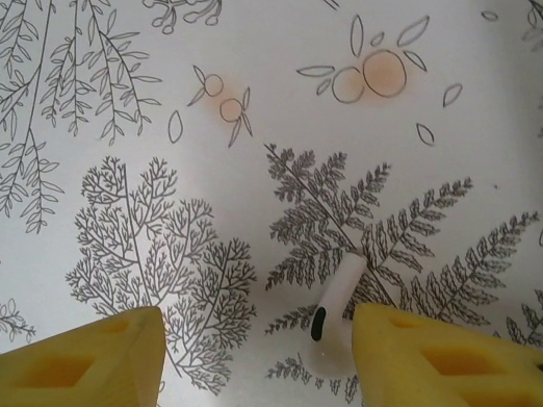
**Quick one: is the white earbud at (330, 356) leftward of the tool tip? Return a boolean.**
False

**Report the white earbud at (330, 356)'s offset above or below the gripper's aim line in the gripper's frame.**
Shift 21 mm down.

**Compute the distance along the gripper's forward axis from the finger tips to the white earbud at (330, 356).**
Still 9 mm.

